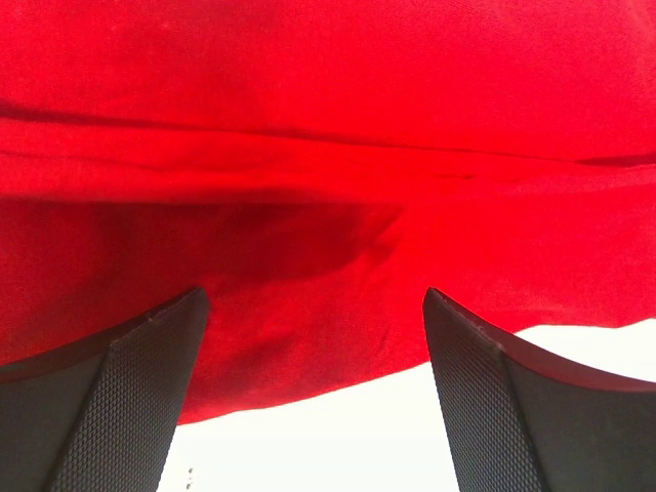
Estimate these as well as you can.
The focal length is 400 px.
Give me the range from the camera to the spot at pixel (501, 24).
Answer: I'd say 16.5 centimeters.
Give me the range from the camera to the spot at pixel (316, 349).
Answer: I'd say 17.5 centimeters.
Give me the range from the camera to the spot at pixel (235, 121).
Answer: I'd say 13.5 centimeters.
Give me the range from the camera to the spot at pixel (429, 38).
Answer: I'd say 15.4 centimeters.
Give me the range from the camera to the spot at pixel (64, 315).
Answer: I'd say 13.1 centimeters.
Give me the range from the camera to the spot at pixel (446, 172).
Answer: I'd say 17.5 centimeters.
